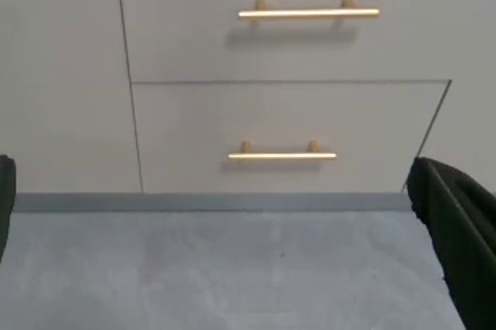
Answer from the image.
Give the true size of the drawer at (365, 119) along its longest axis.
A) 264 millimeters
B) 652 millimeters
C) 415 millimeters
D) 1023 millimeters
C)
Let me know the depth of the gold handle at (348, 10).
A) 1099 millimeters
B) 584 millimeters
B)
